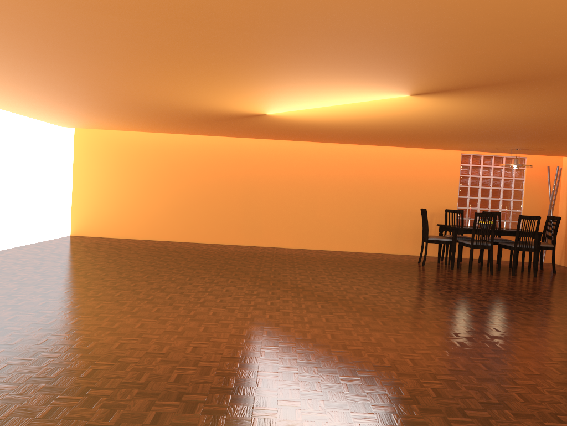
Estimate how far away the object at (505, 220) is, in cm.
699.2
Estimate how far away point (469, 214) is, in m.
6.88
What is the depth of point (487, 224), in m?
6.96
